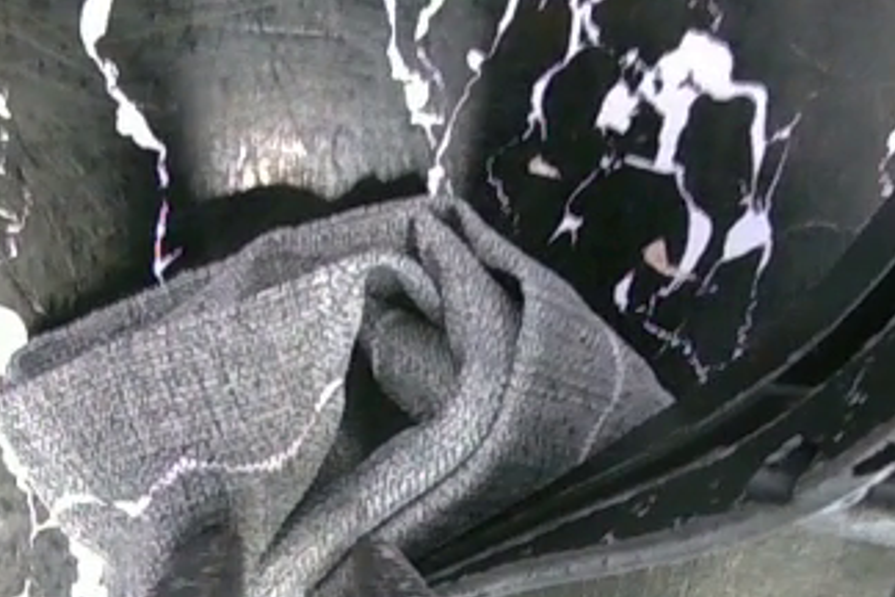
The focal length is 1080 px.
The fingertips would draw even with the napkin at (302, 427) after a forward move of 1.0 centimetres.
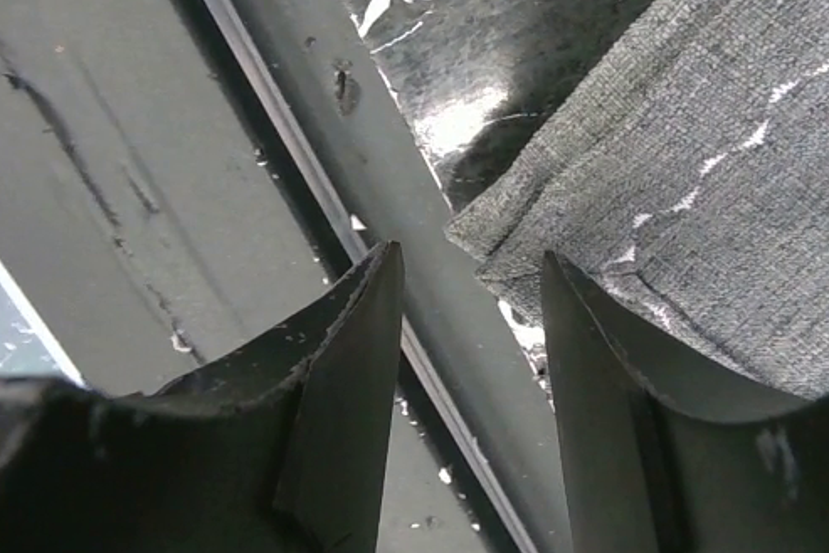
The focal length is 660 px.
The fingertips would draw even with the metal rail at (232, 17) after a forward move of 6.1 centimetres.
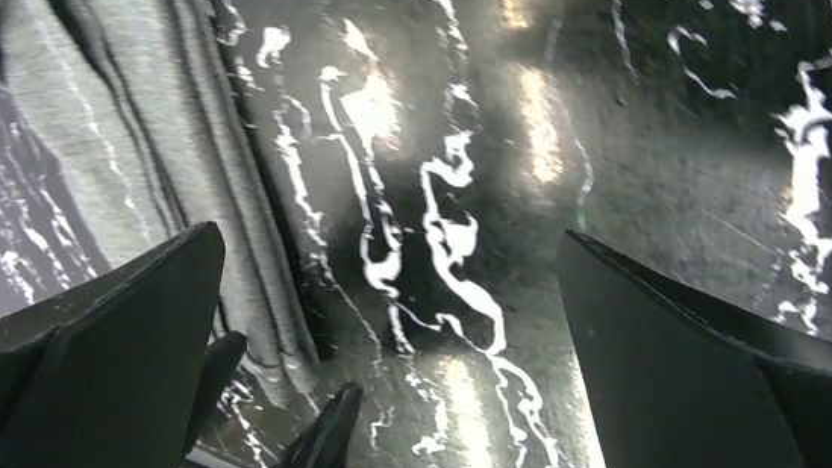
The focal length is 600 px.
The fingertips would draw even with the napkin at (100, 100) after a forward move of 13.9 centimetres.
